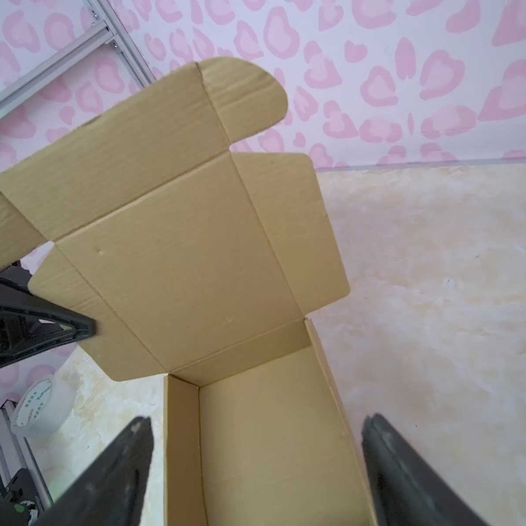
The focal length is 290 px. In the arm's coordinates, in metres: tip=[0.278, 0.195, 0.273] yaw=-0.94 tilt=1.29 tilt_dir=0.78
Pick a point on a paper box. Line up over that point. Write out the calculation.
Paper box: pixel (194, 256)
Going straight down, the gripper lands at: (387, 524)
Offset right in the picture ≈ -0.063 m
Offset up in the picture ≈ 0.133 m
Picture right, in the arm's axes = (cos(yaw), sin(yaw)) = (cos(-0.94), sin(-0.94)) = (0.590, -0.808)
Picture up, in the arm's axes = (-sin(yaw), cos(yaw)) = (0.808, 0.590)
Move = offset right × picture right + offset up × picture up = -0.063 × (0.590, -0.808) + 0.133 × (0.808, 0.590) = (0.070, 0.129) m
Target = tip + move = (0.278, 0.195) + (0.070, 0.129) = (0.348, 0.324) m
Distance to move = √(0.070² + 0.129²) = 0.147 m
Lined up before the move (within 0.02 m)? 0.147 ≥ 0.02, so no
